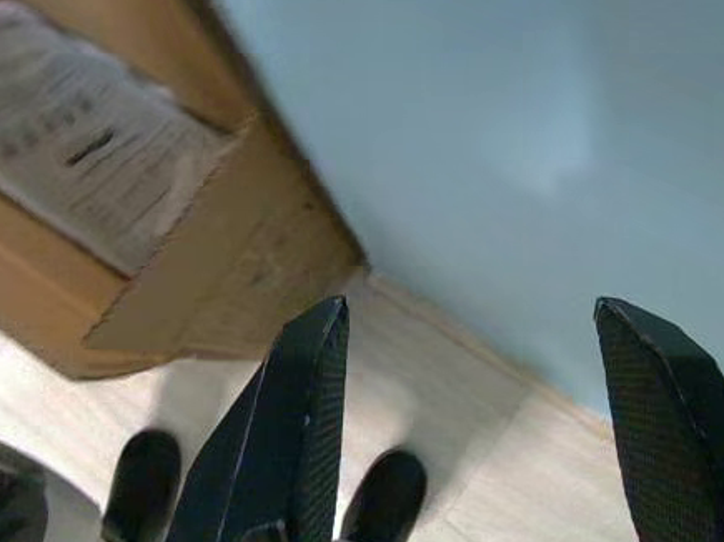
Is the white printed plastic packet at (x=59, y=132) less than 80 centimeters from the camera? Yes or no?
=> yes
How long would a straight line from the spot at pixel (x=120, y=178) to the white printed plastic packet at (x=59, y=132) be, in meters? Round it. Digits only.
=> 0.08
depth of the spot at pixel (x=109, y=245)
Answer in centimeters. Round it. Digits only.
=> 60
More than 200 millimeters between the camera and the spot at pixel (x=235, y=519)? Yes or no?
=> no
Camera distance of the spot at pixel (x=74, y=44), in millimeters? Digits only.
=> 666
